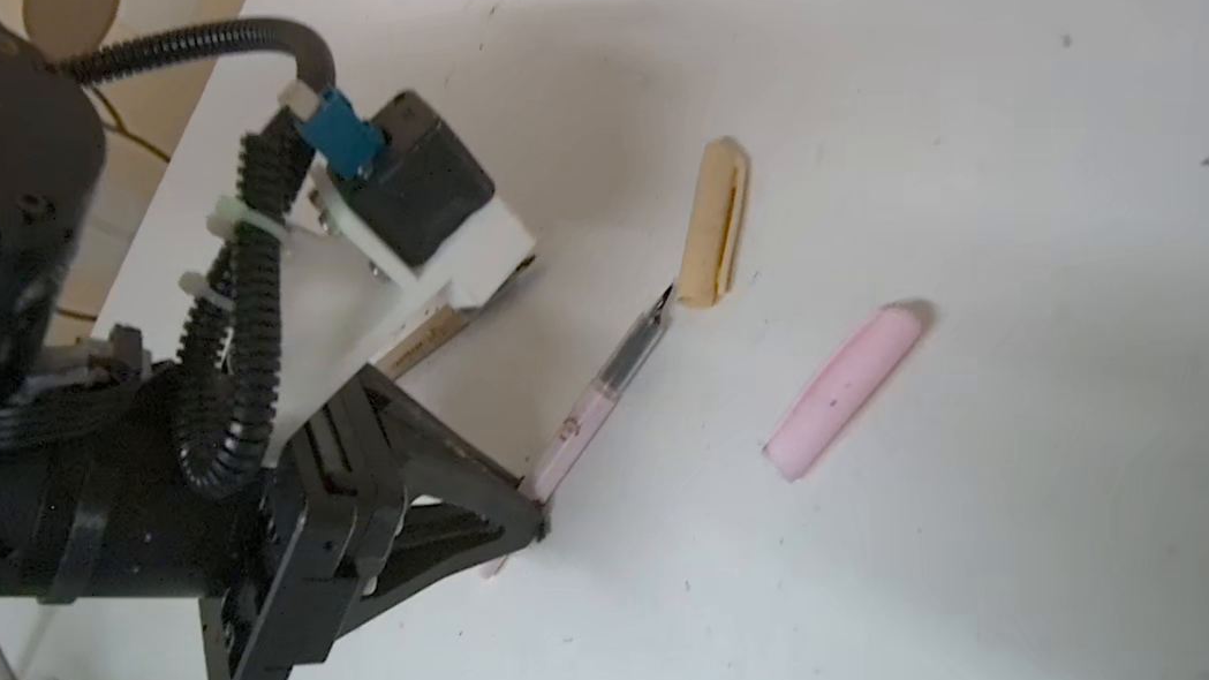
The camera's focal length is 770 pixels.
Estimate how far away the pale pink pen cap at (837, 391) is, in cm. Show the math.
Actual size ≈ 6.0 cm
Endpoints: (775, 466), (912, 304)
Apparent size = √((912 − 775)² + (466 − 304)²) = 212 px
Depth = focal length × actual size / apparent size = 770 × 6.0 / 212 = 21.8 cm
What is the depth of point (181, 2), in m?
0.64
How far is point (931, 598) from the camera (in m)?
0.20
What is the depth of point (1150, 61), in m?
0.22
